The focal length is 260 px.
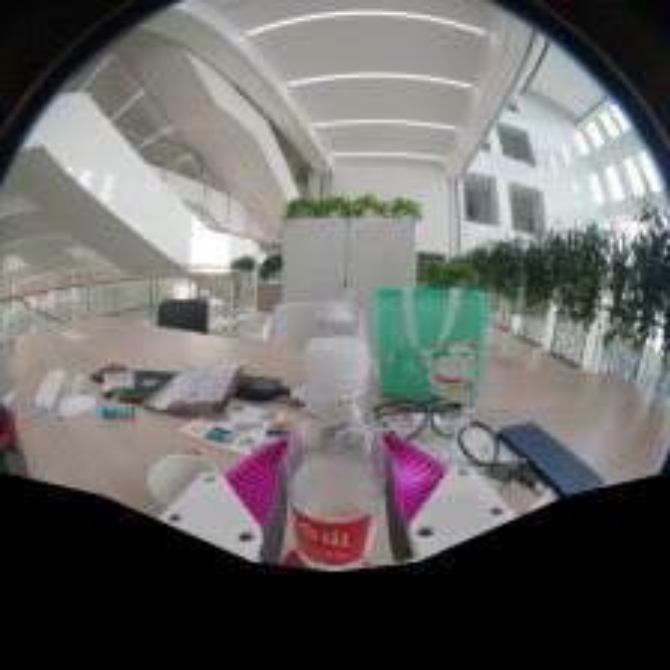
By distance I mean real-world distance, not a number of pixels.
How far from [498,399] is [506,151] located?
736.7 centimetres

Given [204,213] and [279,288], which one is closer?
[279,288]

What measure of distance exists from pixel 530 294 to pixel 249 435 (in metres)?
3.569

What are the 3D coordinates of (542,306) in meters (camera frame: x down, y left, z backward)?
(-0.330, -2.527, -2.432)

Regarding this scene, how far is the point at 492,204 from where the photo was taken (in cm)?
513.9

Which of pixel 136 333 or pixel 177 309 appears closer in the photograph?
pixel 136 333

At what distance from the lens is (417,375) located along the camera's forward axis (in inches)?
21.47

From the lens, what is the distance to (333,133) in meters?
4.834

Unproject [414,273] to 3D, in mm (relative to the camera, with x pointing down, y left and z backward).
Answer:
(-629, -815, -2618)

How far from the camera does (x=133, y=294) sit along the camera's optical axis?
272.7cm

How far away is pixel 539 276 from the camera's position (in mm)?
2398

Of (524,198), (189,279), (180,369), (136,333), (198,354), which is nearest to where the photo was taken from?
(180,369)

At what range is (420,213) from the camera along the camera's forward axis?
2543 mm

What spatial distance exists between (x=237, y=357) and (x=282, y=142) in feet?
19.485

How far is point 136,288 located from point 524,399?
4038mm

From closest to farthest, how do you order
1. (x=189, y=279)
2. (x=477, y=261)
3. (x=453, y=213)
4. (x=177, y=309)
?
(x=177, y=309)
(x=189, y=279)
(x=477, y=261)
(x=453, y=213)

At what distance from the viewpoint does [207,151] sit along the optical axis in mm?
3372

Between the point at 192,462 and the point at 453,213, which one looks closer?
the point at 192,462

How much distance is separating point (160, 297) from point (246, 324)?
1513mm

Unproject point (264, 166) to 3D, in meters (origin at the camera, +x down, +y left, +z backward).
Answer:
(-3.218, 1.382, -4.126)

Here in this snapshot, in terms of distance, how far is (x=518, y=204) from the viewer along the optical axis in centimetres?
469.0

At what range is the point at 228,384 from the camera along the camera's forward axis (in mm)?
520

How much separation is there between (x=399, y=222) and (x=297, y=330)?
2068 millimetres
